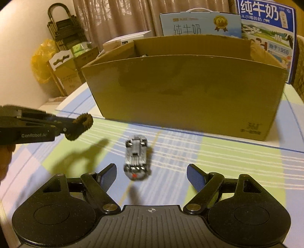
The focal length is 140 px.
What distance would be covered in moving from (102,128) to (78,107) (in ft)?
0.533

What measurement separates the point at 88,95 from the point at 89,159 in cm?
28.7

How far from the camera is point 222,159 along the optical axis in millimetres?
188

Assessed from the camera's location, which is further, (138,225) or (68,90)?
(68,90)

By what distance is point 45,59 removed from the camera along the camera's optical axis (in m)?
1.010

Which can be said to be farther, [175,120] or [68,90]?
[68,90]

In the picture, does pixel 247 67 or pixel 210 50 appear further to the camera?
pixel 210 50

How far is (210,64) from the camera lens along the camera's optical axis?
0.146 m

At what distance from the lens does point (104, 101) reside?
0.898ft

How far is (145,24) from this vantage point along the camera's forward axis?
1.143m

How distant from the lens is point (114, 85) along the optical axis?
0.231 meters

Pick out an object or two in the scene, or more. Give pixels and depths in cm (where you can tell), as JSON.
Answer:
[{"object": "small toy car", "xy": [137, 157]}, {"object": "open cardboard box", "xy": [182, 91], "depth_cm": 19.1}]

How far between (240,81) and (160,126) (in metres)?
0.160

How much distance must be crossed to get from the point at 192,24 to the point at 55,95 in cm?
158.0

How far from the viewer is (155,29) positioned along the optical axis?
44.78 inches

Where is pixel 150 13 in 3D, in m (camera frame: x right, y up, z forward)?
(-0.018, 1.148, 1.034)

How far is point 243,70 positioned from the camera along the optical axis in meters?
0.132

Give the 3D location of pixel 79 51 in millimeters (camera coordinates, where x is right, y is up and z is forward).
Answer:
(-736, 819, 1152)
